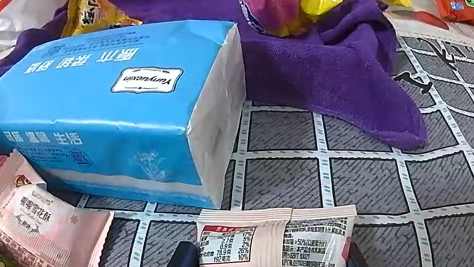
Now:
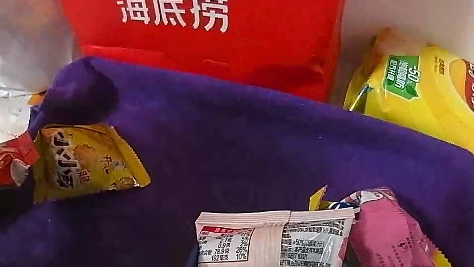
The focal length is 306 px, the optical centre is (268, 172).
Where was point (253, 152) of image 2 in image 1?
[205, 1]
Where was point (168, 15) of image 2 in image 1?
out of view
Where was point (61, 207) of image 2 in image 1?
hidden
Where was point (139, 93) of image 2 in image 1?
out of view
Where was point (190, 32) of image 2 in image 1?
out of view
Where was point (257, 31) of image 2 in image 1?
out of view
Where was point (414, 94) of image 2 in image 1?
out of view
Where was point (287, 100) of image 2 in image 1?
out of view
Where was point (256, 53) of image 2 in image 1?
out of view
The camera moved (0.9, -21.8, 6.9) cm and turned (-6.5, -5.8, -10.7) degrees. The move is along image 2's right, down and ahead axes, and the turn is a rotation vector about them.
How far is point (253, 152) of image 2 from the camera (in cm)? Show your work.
Same point in image 1: (205, 1)
Lens distortion: too large to triangulate
Estimated depth: about 21.1 cm
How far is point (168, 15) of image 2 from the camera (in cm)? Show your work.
Same point in image 1: out of view, so can't triangulate
Estimated depth: about 18.1 cm
